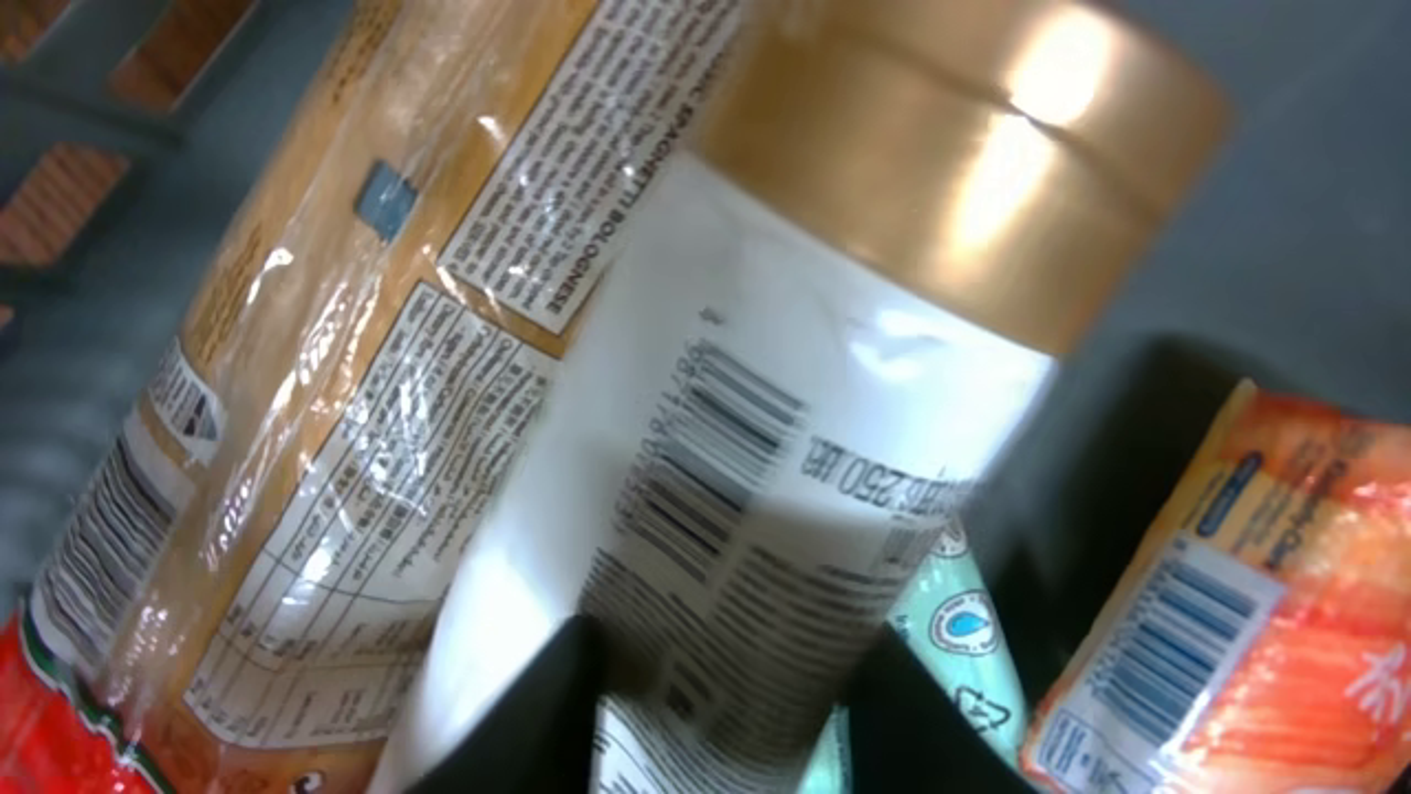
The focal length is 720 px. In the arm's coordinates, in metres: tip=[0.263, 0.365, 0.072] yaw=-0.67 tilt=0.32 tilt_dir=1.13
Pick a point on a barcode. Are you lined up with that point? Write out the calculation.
Barcode: at (722, 431)
Where the gripper would land: (702, 653)
Offset right in the picture ≈ 0.003 m
Offset up in the picture ≈ 0.033 m
Picture right, in the arm's axes = (cos(yaw), sin(yaw)) = (cos(-0.67), sin(-0.67)) = (0.784, -0.621)
Picture up, in the arm's axes = (-sin(yaw), cos(yaw)) = (0.621, 0.784)
Move = offset right · picture right + offset up · picture up = 0.003 · (0.784, -0.621) + 0.033 · (0.621, 0.784) = (0.023, 0.024) m
Target = tip + move = (0.263, 0.365) + (0.023, 0.024) = (0.286, 0.389) m
Length of the move = √(0.023² + 0.024²) = 0.033 m
Lined up (within 0.02 m)? 0.033 ≥ 0.02, so no
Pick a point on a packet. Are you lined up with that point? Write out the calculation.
Packet: at (1231, 691)
Where the gripper would land: (702, 653)
Offset right in the picture ≈ 0.073 m
Offset up in the picture ≈ -0.007 m
Picture right, in the arm's axes = (cos(yaw), sin(yaw)) = (cos(-0.67), sin(-0.67)) = (0.784, -0.621)
Picture up, in the arm's axes = (-sin(yaw), cos(yaw)) = (0.621, 0.784)
Move = offset right · picture right + offset up · picture up = 0.073 · (0.784, -0.621) + (-0.007) · (0.621, 0.784) = (0.053, -0.051) m
Target = tip + move = (0.263, 0.365) + (0.053, -0.051) = (0.316, 0.314) m
Length of the move = √(0.053² + (-0.051)²) = 0.074 m
Lined up (within 0.02 m)? 0.074 ≥ 0.02, so no
